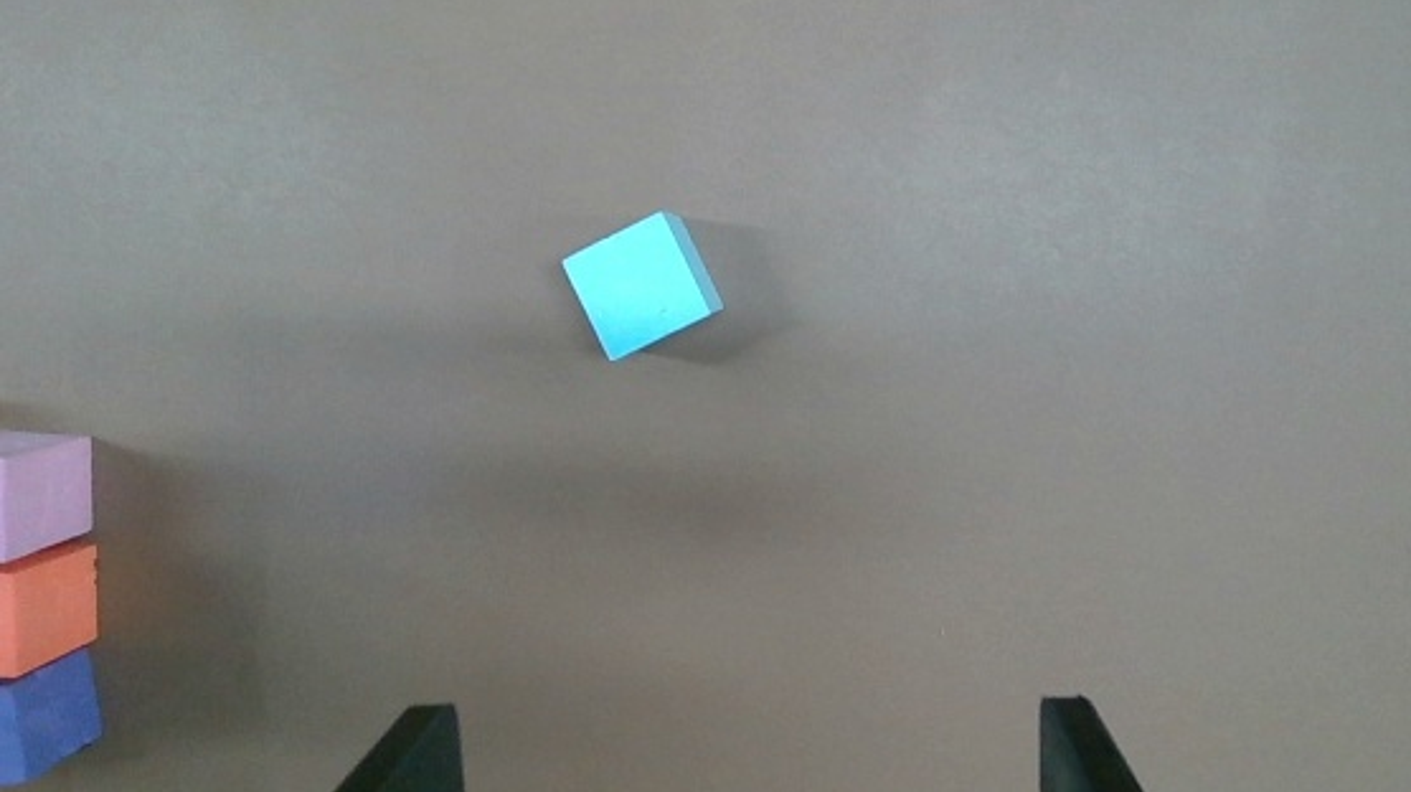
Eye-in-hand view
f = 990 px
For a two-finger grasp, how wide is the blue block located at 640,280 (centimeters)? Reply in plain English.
The true width of the blue block located at 640,280 is 6.4 cm.
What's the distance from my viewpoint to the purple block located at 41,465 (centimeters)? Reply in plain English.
From the lens, the purple block located at 41,465 is about 56.3 cm away.
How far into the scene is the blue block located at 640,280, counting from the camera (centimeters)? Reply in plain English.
Looking through the camera, the blue block located at 640,280 is about 50.7 cm away.
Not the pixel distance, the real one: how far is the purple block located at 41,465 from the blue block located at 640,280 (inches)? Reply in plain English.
Going straight from the purple block located at 41,465 to the blue block located at 640,280 covers 14.8 in.
